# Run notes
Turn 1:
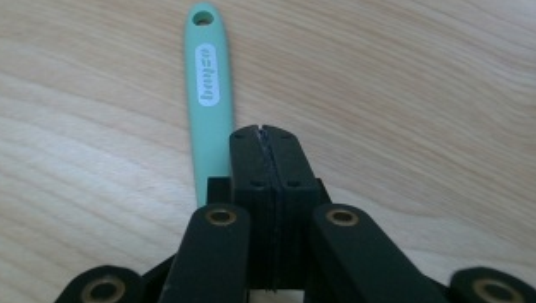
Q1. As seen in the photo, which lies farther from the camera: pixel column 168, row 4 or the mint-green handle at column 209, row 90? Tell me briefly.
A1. Probably pixel column 168, row 4.

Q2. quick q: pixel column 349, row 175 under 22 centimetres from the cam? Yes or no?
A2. Yes.

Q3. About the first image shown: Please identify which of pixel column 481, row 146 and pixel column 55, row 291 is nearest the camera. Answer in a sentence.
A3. Pixel column 55, row 291 sits closer.

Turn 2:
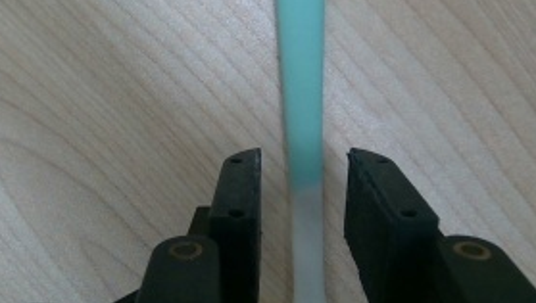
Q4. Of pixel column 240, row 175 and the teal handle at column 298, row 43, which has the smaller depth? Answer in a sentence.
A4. Pixel column 240, row 175 is nearer the lens.

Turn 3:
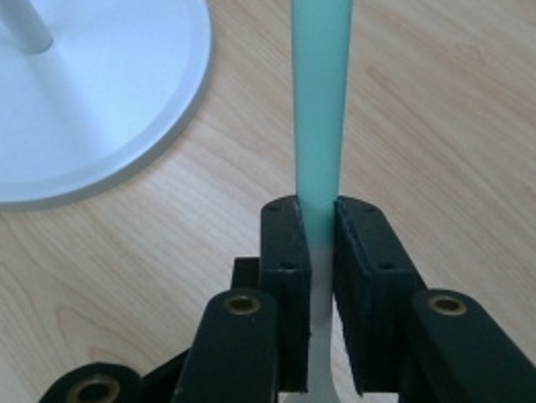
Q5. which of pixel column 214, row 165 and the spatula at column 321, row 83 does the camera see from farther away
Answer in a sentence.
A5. I'd go with pixel column 214, row 165.

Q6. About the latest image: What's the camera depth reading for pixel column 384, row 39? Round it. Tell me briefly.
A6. 29 centimetres from the camera.

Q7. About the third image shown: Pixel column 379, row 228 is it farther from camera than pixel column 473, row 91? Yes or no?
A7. No.

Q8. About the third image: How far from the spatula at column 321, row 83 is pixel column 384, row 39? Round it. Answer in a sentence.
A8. I'd say 23 centimetres.

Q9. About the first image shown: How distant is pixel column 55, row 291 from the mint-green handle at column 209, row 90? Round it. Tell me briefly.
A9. About 7 centimetres.

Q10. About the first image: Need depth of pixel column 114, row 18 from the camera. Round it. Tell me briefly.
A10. About 14 centimetres.

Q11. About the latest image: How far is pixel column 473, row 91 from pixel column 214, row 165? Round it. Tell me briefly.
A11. Best guess: 17 centimetres.

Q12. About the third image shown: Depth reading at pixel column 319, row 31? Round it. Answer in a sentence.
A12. Pixel column 319, row 31 sits about 8 centimetres away.

